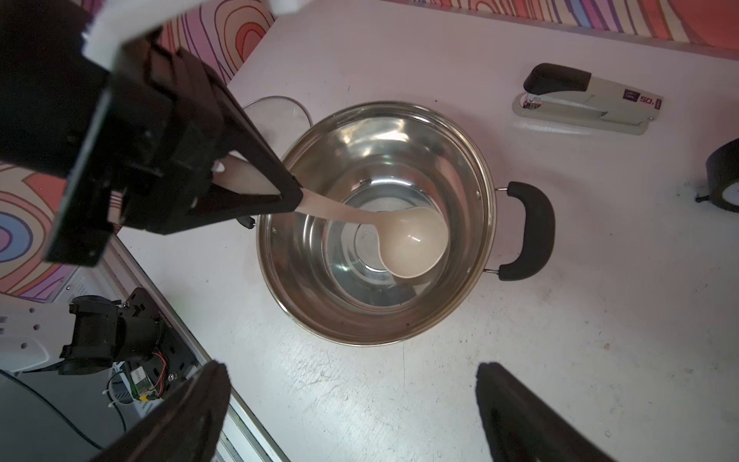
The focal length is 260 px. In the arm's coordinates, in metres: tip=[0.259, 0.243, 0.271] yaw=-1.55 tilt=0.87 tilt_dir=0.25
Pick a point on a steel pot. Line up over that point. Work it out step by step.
Steel pot: pixel (386, 156)
Going straight down, the gripper lands at: (411, 352)
Offset right in the picture ~ -0.015 m
Offset up in the picture ~ 0.243 m
Picture right, in the arm's axes = (cos(yaw), sin(yaw)) = (cos(-1.55), sin(-1.55)) = (0.021, -1.000)
Picture up, in the arm's axes = (-sin(yaw), cos(yaw)) = (1.000, 0.021)
Move = offset right * picture right + offset up * picture up = -0.015 * (0.021, -1.000) + 0.243 * (1.000, 0.021) = (0.243, 0.020) m
Target = tip + move = (0.259, 0.243) + (0.243, 0.020) = (0.502, 0.263) m
Distance to move = sqrt(0.243**2 + 0.020**2) = 0.244 m
Lined up already (within 0.02 m)? 0.244 >= 0.02, so no
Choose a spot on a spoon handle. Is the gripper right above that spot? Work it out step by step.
Spoon handle: pixel (316, 206)
Going straight down, the gripper lands at: (411, 352)
Offset right in the picture ~ -0.047 m
Offset up in the picture ~ 0.098 m
Picture right, in the arm's axes = (cos(yaw), sin(yaw)) = (cos(-1.55), sin(-1.55)) = (0.021, -1.000)
Picture up, in the arm's axes = (-sin(yaw), cos(yaw)) = (1.000, 0.021)
Move = offset right * picture right + offset up * picture up = -0.047 * (0.021, -1.000) + 0.098 * (1.000, 0.021) = (0.097, 0.049) m
Target = tip + move = (0.259, 0.243) + (0.097, 0.049) = (0.356, 0.292) m
Distance to move = sqrt(0.097**2 + 0.049**2) = 0.109 m
Lined up (within 0.02 m)? 0.109 >= 0.02, so no
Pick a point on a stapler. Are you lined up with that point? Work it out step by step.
Stapler: pixel (568, 97)
Going straight down, the gripper lands at: (411, 352)
Offset right in the picture ~ 0.223 m
Offset up in the picture ~ 0.285 m
Picture right, in the arm's axes = (cos(yaw), sin(yaw)) = (cos(-1.55), sin(-1.55)) = (0.021, -1.000)
Picture up, in the arm's axes = (-sin(yaw), cos(yaw)) = (1.000, 0.021)
Move = offset right * picture right + offset up * picture up = 0.223 * (0.021, -1.000) + 0.285 * (1.000, 0.021) = (0.290, -0.217) m
Target = tip + move = (0.259, 0.243) + (0.290, -0.217) = (0.549, 0.026) m
Distance to move = sqrt(0.290**2 + (-0.217)**2) = 0.362 m
Lined up (within 0.02 m)? 0.362 >= 0.02, so no
